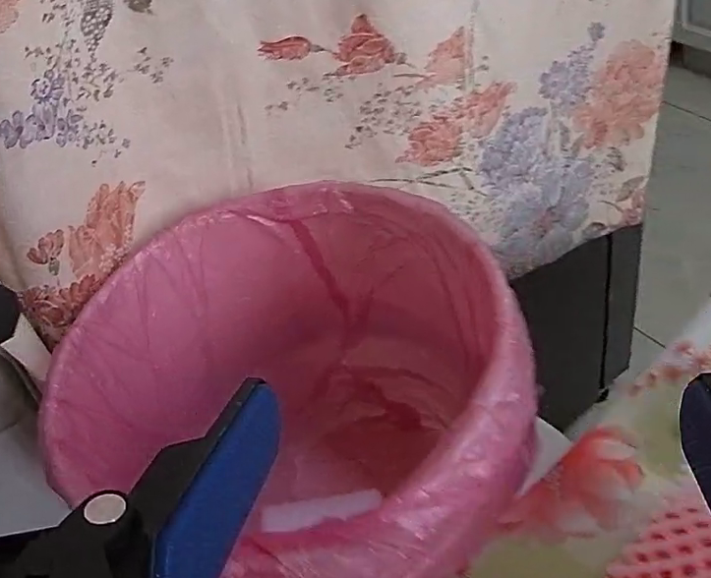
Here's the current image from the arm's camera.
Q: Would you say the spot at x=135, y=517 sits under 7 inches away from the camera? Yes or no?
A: yes
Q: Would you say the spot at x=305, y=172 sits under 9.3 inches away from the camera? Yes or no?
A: no
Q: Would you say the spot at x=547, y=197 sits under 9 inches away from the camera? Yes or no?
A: no
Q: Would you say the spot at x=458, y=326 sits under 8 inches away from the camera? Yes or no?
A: no
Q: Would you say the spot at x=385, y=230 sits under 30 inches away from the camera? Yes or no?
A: yes
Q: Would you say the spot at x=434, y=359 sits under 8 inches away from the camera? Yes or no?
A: no
